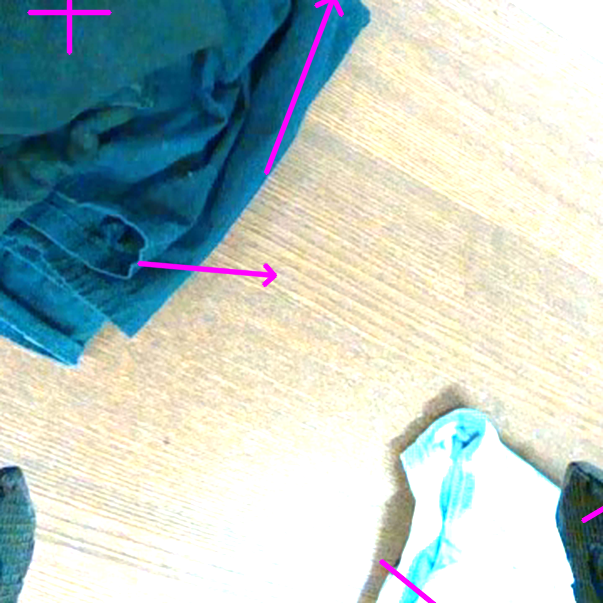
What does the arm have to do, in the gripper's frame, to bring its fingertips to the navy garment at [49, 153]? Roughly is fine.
left: 0.12 m, up: 0.02 m and forward: 0.18 m
